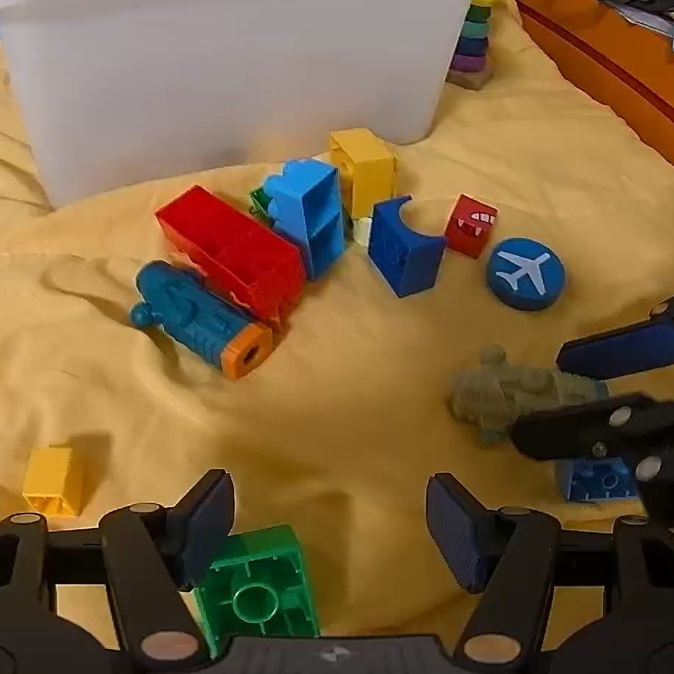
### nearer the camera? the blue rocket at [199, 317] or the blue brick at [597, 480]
The blue brick is nearer the lens.

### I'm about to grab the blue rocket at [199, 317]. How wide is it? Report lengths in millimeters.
Around 23 millimeters across.

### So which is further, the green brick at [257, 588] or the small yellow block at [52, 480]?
The small yellow block is the farther one.

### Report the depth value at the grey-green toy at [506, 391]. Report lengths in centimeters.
The depth is 18.4 centimeters.

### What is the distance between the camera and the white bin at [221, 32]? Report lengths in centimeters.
The depth is 20.1 centimeters.

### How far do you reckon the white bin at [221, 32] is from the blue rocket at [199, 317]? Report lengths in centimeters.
Looks like 12.6 centimeters.

